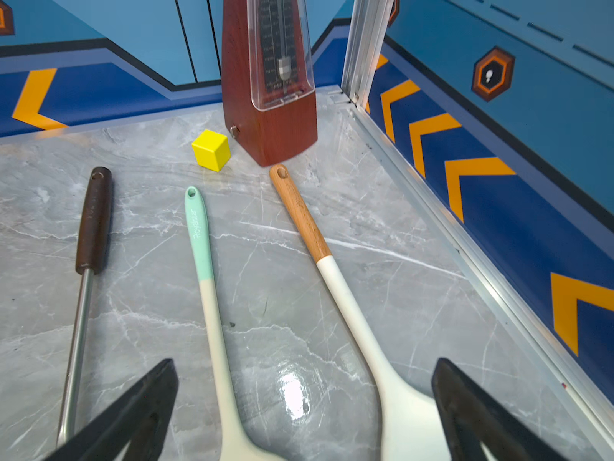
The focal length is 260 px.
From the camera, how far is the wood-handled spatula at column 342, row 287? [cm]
around 22.5 cm
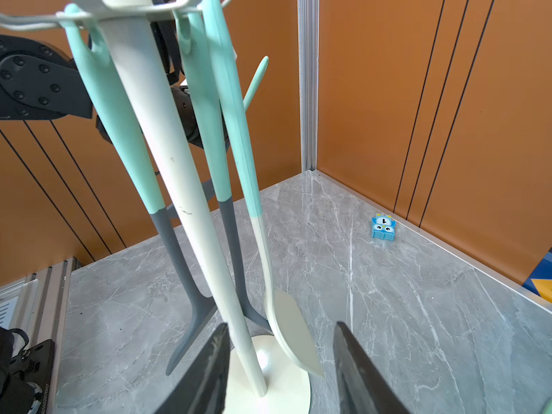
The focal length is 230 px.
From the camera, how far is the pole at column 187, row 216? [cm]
around 14.2 cm
